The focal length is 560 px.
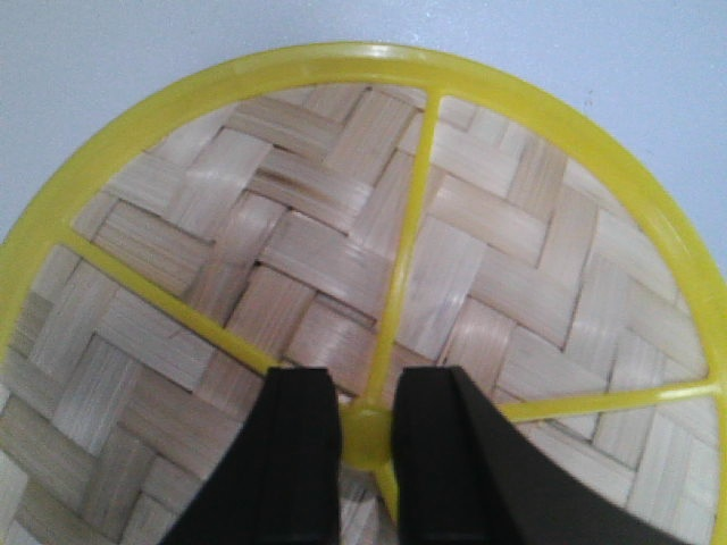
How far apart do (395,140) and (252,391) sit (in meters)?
0.080

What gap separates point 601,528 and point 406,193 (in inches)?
4.03

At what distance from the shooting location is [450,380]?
10.9 cm

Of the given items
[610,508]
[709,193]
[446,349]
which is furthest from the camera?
[709,193]

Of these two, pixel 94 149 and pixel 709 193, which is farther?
pixel 709 193

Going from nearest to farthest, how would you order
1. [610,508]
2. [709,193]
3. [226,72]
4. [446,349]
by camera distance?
[610,508] → [446,349] → [226,72] → [709,193]

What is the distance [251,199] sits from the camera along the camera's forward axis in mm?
151

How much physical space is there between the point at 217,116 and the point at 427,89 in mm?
63

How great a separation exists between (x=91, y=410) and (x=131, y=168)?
6.5 centimetres

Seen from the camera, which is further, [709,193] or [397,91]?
[709,193]

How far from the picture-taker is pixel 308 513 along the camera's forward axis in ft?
0.246

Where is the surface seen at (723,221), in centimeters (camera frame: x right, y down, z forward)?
(19.1, -2.0, 29.7)

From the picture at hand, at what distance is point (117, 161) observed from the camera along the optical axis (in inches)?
6.14

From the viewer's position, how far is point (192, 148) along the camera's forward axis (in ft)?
0.521

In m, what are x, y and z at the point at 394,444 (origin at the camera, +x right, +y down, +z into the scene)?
(0.006, 0.033, 0.101)

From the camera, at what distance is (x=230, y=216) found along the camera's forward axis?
0.149 metres

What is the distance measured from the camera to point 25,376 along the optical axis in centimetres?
14.0

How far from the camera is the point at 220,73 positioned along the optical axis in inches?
6.47

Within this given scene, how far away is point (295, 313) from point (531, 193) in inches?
3.01

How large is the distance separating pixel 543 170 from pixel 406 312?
6.3 centimetres

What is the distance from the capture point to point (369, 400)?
0.136 metres

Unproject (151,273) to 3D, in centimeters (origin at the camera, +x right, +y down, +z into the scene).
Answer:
(-5.3, 0.3, 14.4)
